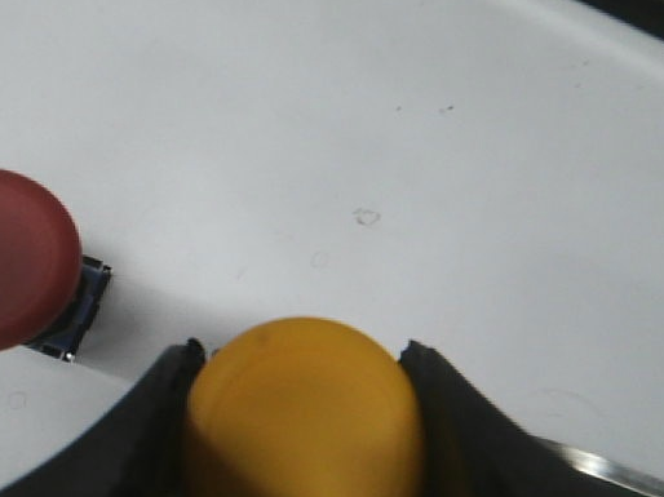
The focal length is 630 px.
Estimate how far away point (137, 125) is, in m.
0.219
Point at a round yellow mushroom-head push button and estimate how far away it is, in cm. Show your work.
Position in the image: (304, 431)
Endpoints: (184, 450), (423, 450)
Size in pixels = 423 - 184 = 239 px
True size ≈ 3.6 cm
Distance from the camera = focal length * true size / size in pixels = 630 * 3.6 / 239 = 9.5 cm
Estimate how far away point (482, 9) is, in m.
0.253
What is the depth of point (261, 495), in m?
0.093
